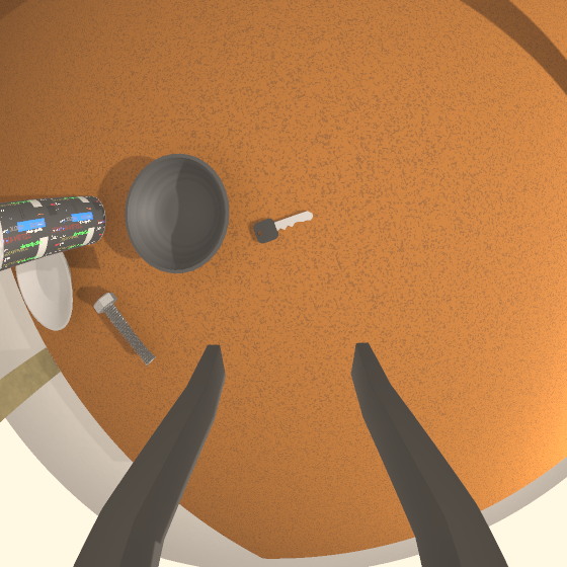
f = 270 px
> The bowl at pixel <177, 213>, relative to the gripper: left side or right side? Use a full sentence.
From the hand's current position, the bowl at pixel <177, 213> is to the left.
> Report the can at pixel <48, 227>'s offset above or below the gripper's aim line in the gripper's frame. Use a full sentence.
In the eye-in-hand camera, the up/down gap between the gripper's aim and the can at pixel <48, 227> is 64 mm up.
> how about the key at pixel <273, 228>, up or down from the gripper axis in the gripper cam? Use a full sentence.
In the gripper's camera frame, the direction toward the key at pixel <273, 228> is up.
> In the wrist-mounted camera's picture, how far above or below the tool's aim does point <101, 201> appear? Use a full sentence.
Relative to where the jaws point in the wrist view, point <101, 201> is 72 mm up.
